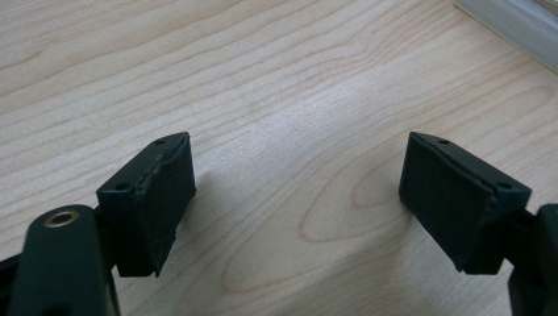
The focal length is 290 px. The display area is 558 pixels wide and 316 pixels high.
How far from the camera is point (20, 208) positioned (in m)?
0.100

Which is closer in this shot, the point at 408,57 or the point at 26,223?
the point at 26,223

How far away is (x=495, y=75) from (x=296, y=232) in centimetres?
11.5

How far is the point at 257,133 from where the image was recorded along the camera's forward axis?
0.114 meters

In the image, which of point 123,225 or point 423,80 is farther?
point 423,80

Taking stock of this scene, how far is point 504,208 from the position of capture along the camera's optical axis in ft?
0.203

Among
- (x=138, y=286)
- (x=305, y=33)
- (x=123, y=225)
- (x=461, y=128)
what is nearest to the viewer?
(x=123, y=225)

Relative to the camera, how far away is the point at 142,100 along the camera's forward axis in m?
0.119

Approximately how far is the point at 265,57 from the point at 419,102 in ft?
0.231

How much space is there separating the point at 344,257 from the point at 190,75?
3.81 inches

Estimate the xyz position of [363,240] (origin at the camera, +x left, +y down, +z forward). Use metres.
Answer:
(-0.029, 0.028, 0.097)

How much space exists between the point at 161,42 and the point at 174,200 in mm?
88

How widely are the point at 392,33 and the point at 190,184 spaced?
0.387ft

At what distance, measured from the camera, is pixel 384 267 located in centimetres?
9.4

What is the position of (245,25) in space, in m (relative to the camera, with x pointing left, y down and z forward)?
(0.016, -0.064, 0.138)

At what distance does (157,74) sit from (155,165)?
6.9 cm

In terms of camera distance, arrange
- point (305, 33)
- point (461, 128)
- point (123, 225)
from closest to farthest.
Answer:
point (123, 225), point (461, 128), point (305, 33)

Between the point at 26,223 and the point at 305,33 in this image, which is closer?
the point at 26,223

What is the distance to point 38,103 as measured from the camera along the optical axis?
4.64 inches

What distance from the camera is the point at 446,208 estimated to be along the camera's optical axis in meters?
0.075

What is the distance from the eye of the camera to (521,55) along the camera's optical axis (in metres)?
0.133

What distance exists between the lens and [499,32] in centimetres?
13.9

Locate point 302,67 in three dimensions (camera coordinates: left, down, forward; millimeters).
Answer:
(-11, -40, 128)
